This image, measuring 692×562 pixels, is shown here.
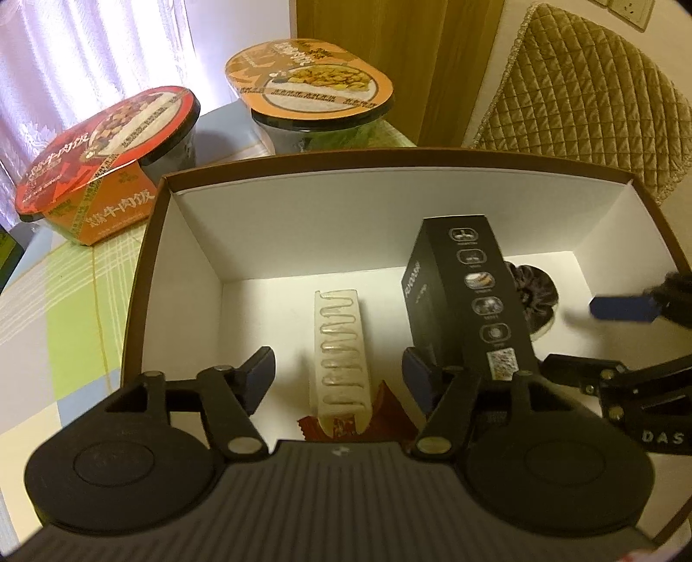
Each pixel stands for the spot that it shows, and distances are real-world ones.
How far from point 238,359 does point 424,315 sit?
0.127 metres

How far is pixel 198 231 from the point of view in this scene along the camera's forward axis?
0.181 meters

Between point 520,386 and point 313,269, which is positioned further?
point 313,269

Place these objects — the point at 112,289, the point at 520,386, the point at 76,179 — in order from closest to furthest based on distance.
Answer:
the point at 520,386 < the point at 76,179 < the point at 112,289

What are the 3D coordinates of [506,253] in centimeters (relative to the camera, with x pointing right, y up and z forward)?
(14.3, 1.9, 25.2)

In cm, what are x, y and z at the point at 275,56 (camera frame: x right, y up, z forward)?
(-6.7, 22.5, 27.4)

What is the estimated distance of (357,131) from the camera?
230 millimetres

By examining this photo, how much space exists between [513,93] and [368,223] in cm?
57.2

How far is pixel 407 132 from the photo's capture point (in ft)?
2.115

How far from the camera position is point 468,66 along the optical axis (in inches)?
22.28

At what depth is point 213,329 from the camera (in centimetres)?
20.7

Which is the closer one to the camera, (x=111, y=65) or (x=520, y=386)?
(x=520, y=386)

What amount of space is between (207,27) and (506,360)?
0.951 m

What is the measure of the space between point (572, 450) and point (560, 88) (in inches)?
25.82

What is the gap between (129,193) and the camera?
0.735 feet

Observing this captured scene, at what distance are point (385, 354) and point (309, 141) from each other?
0.167 meters

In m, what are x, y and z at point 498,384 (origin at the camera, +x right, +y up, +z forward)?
(0.048, -0.033, 0.086)

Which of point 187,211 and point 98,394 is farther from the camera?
point 98,394

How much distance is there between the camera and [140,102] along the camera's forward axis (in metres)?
0.231

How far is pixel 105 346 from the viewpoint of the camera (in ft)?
0.691

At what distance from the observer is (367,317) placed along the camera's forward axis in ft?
0.756

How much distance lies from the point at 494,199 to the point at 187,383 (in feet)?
0.640

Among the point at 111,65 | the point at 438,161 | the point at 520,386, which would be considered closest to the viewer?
the point at 520,386
